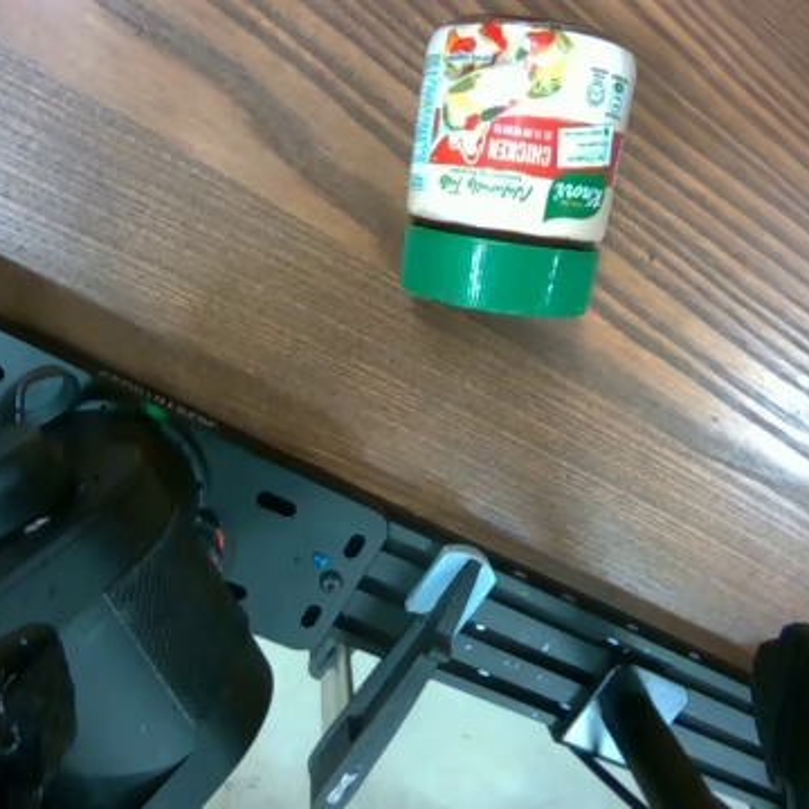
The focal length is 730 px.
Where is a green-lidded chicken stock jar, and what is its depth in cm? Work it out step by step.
Pixel: (524, 102)
Edge pixels: (414, 150), (614, 181)
Size in pixels = √((614 - 414)² + (181 - 150)²) = 202 px
Physical size ≈ 6.2 cm
Depth = focal length · physical size / size in pixels = 730 · 6.2 / 202 = 22.4 cm
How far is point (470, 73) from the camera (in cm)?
21.1
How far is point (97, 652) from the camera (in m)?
0.131
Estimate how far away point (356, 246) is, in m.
0.277
